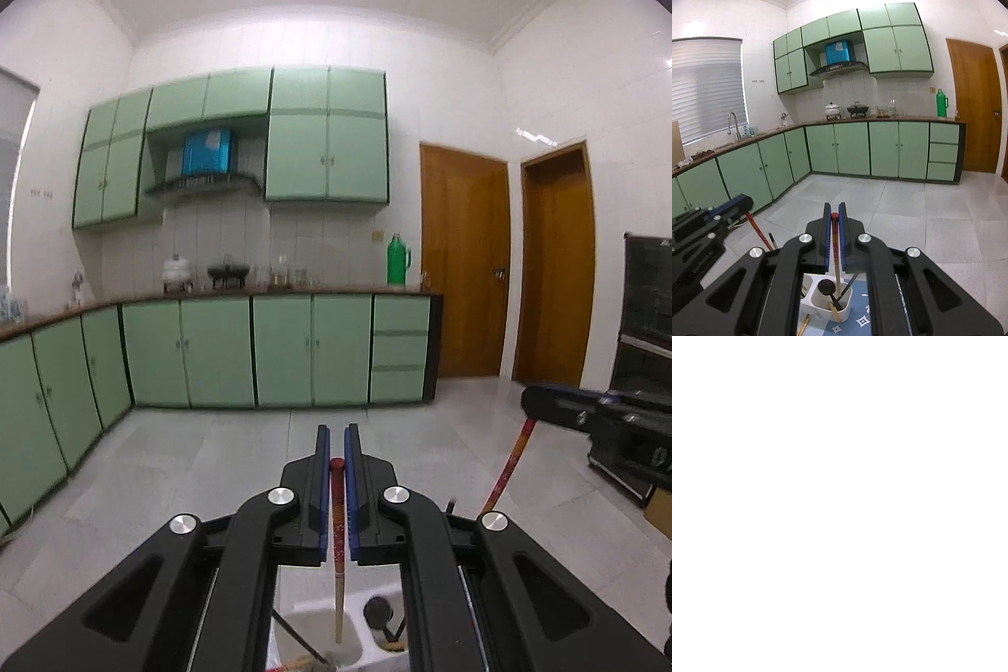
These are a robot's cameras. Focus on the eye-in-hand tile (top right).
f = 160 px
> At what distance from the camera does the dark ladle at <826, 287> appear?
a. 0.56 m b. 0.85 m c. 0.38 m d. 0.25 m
d.
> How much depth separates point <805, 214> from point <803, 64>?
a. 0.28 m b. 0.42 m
b.
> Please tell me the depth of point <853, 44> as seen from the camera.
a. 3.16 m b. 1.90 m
b.
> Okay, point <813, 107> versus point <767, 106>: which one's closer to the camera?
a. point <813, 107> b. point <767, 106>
b.
